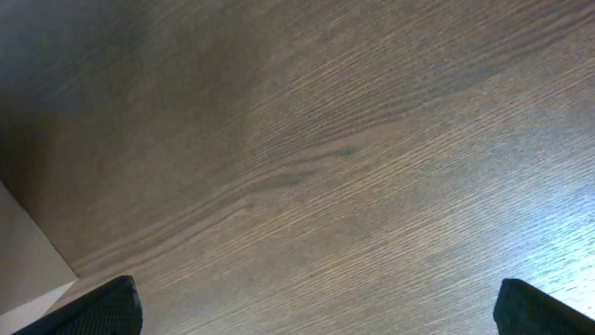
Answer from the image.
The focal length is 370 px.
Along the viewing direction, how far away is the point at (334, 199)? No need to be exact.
30 cm

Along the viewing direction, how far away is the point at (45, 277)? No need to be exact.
34 cm

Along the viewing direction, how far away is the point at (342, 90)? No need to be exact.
29 cm

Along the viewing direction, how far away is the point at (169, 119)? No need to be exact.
33 cm

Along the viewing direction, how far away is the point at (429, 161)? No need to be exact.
28 cm

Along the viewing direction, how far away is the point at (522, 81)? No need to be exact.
26 cm

